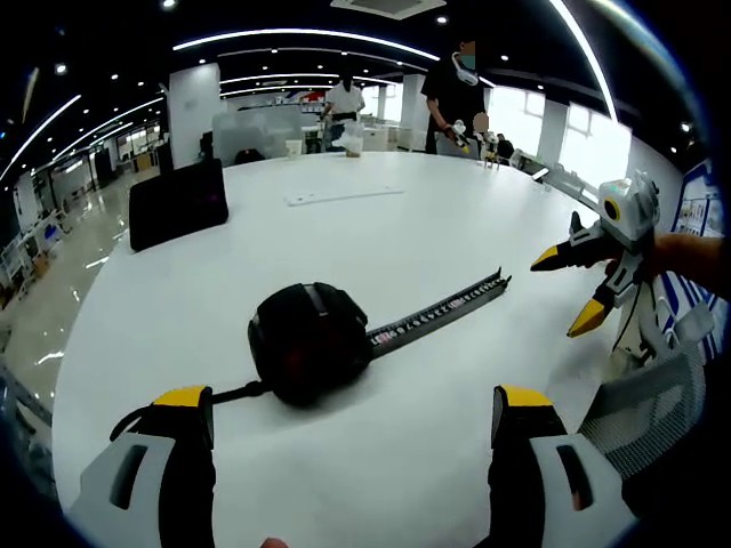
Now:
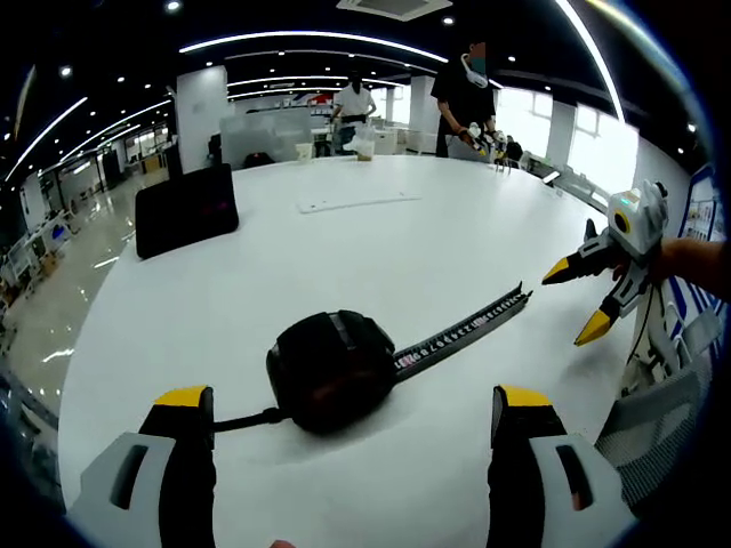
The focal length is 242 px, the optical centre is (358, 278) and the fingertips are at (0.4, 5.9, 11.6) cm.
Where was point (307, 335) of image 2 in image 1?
[284, 304]
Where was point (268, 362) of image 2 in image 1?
[250, 332]
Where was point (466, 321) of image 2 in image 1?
[443, 302]
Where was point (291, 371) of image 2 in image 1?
[270, 341]
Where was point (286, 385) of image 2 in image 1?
[265, 355]
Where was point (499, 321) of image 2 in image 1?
[477, 303]
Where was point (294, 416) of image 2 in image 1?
[275, 389]
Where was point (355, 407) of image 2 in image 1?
[332, 379]
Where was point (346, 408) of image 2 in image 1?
[323, 377]
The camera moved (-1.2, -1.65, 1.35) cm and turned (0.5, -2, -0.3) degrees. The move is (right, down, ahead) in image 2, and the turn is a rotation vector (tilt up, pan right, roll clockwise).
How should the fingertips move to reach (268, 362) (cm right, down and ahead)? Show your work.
Match in image 1: (250, 332)
Lens distortion: too large to triangulate
Estimated depth ≈ 14.5 cm
Right of the camera ≈ -5.9 cm
Down from the camera ≈ 5.6 cm
Offset = (right, down, depth) - fingertips = (-5.9, 5.6, 14.5) - (0.4, 5.9, 11.6) = (-6.3, -0.3, 2.9) cm
If I closed now, would that point be between the fingertips? no
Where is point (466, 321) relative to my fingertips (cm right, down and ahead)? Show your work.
Match in image 1: (443, 302)
Lens distortion: too large to triangulate
Estimated depth ≈ 24.9 cm
Right of the camera ≈ 12.1 cm
Down from the camera ≈ 4.9 cm
Offset = (right, down, depth) - fingertips = (12.1, 4.9, 24.9) - (0.4, 5.9, 11.6) = (11.7, -1.0, 13.3) cm
If I closed now, would that point be between the fingertips? no
